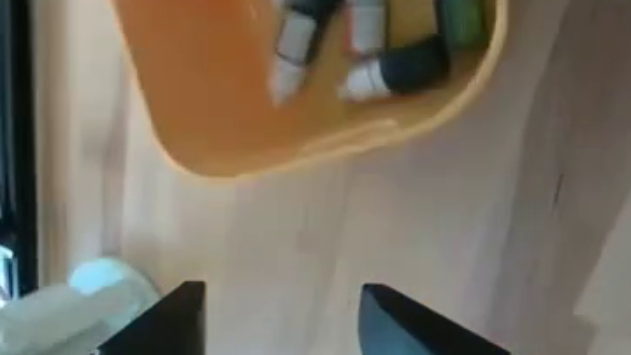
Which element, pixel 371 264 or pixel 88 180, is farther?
pixel 88 180

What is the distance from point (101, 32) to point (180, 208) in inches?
4.73

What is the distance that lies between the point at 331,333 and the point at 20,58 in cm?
28.1

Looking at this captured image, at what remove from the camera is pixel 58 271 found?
0.429m

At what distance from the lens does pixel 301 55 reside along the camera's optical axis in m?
0.264

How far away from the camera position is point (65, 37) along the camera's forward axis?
0.364m

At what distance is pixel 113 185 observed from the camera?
37.3 centimetres

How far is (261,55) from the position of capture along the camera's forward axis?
280mm

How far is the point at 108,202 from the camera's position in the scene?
0.381m

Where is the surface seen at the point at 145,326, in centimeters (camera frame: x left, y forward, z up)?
(2.5, 8.0, -2.2)

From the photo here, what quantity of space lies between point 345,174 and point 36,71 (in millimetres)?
246

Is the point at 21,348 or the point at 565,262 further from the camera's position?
the point at 21,348

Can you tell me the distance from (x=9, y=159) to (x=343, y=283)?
0.891ft

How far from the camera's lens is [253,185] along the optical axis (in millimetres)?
315

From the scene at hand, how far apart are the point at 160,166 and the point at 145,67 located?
0.122 metres

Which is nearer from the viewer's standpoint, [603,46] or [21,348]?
[603,46]

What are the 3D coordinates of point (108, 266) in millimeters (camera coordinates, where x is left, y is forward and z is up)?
(146, 381, -62)

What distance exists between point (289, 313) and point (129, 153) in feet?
0.477

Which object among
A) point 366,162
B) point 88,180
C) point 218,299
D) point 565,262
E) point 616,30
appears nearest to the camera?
point 616,30

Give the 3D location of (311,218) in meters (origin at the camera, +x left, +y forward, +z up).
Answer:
(0.003, 0.302, -0.022)

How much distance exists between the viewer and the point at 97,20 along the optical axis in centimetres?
34.5

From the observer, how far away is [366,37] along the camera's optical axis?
0.246m

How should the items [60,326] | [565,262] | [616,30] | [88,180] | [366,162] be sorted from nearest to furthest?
1. [616,30]
2. [565,262]
3. [366,162]
4. [60,326]
5. [88,180]
